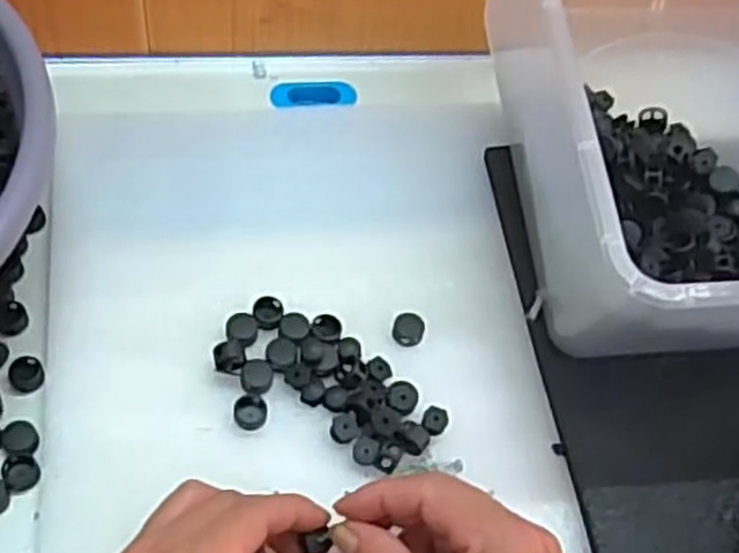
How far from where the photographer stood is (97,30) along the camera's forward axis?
1.865ft

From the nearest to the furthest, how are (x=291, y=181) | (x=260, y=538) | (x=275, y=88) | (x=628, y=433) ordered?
(x=260, y=538) → (x=628, y=433) → (x=291, y=181) → (x=275, y=88)

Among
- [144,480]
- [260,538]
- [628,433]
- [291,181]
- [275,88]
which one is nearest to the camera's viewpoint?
[260,538]

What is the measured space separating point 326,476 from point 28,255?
0.213 meters

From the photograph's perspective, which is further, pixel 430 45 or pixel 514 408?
pixel 430 45

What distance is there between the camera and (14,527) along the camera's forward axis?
413mm

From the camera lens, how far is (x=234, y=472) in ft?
1.413

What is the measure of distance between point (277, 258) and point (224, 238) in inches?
1.29

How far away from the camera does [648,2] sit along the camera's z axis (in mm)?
613

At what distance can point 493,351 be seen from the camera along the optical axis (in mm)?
488

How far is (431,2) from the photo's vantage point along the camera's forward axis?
0.581 m

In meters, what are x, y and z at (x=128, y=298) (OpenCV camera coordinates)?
(-0.130, 0.012, 0.471)

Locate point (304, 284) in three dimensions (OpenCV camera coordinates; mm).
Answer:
(-37, 5, 493)

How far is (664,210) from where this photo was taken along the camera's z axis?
19.77 inches

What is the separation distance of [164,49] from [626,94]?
0.307 metres

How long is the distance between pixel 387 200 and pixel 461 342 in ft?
0.332

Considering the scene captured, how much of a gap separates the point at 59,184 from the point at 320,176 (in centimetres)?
15.3

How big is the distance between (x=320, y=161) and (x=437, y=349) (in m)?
0.142

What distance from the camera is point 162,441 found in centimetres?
43.3

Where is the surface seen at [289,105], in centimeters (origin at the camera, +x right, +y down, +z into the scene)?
(-5.3, -11.3, 58.1)

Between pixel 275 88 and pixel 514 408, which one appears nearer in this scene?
pixel 514 408

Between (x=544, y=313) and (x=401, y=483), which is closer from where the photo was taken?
(x=401, y=483)

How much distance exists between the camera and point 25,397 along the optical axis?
17.58 inches
